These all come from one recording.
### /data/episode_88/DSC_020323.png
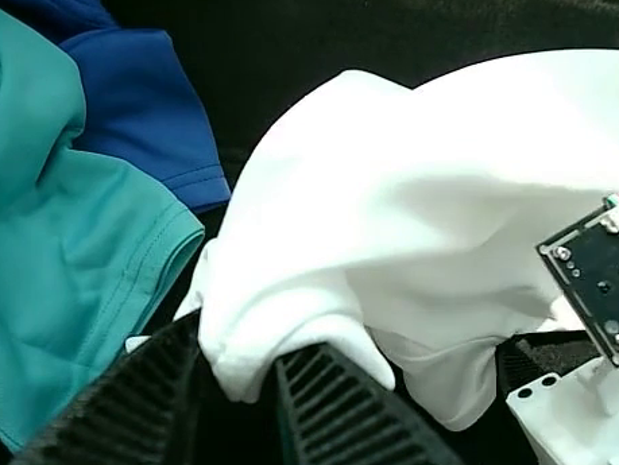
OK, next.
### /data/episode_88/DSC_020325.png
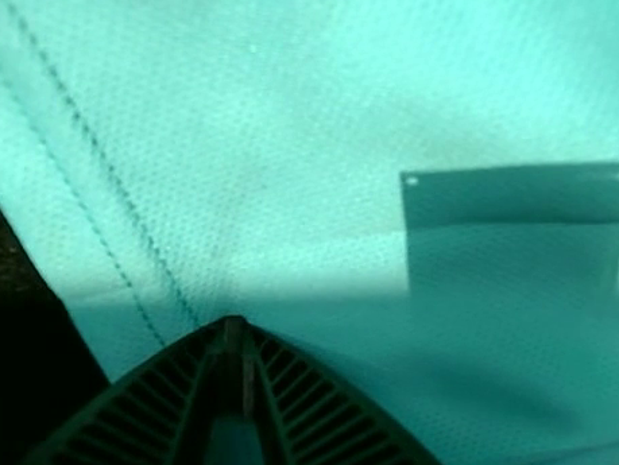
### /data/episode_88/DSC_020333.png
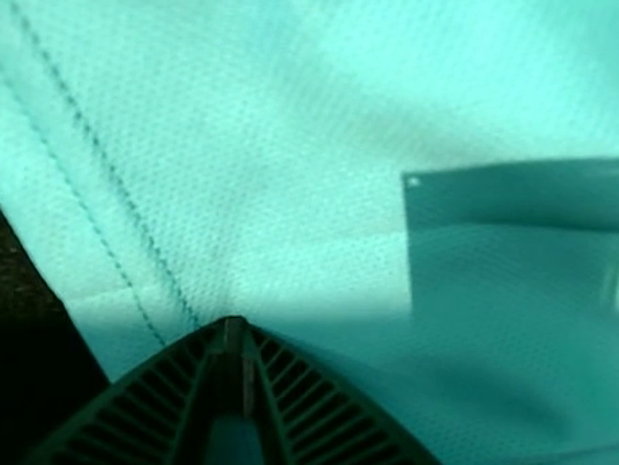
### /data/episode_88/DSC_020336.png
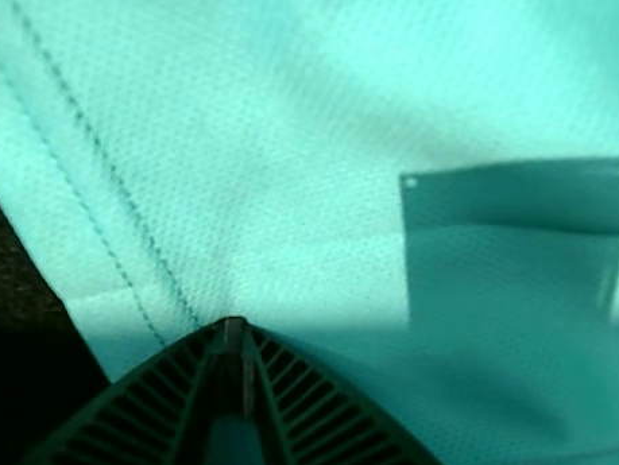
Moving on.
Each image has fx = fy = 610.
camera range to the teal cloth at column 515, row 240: 0.127 meters
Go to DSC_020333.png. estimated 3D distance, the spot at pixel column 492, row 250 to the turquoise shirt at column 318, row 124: 0.045 meters
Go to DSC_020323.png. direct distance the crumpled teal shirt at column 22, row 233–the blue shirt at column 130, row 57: 0.094 meters
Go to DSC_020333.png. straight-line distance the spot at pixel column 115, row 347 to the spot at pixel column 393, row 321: 0.057 meters
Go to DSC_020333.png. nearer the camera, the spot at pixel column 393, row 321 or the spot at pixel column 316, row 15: the spot at pixel column 316, row 15
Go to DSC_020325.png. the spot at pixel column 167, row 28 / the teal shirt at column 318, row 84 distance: 0.029 meters
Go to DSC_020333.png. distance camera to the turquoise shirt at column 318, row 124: 0.115 meters
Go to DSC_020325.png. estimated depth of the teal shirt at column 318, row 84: 0.115 meters
